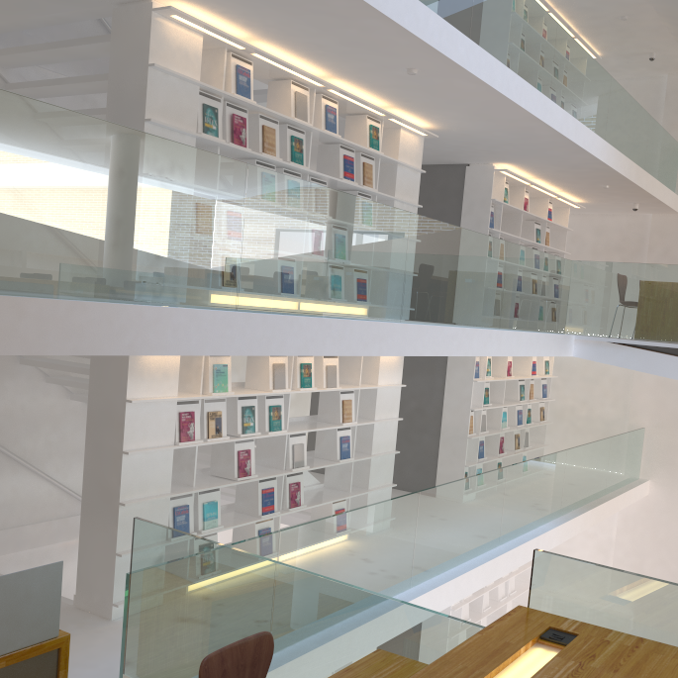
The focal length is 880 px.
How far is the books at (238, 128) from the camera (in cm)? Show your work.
Opposite edges: (239, 114), (239, 145)
True span: about 21.7 cm
Span in the image = 145 - 114 = 31 px
Depth = focal length * true span / span in the image = 880 * 21.7 / 31 = 616.0 cm
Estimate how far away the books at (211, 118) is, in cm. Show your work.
Opposite edges: (210, 105), (211, 135)
True span: about 20.6 cm
Span in the image = sqrt((211 - 210)^2 + (135 - 105)^2) = 30 px
Depth = focal length * true span / span in the image = 880 * 20.6 / 30 = 604.3 cm
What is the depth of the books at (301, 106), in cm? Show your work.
Opposite edges: (301, 93), (301, 119)
True span: about 20.2 cm
Span in the image = 119 - 93 = 26 px
Depth = focal length * true span / span in the image = 880 * 20.2 / 26 = 683.7 cm
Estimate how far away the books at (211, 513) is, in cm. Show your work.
Opposite edges: (210, 500), (210, 529)
True span: about 21.1 cm
Span in the image = 529 - 500 = 29 px
Depth = focal length * true span / span in the image = 880 * 21.1 / 29 = 640.3 cm
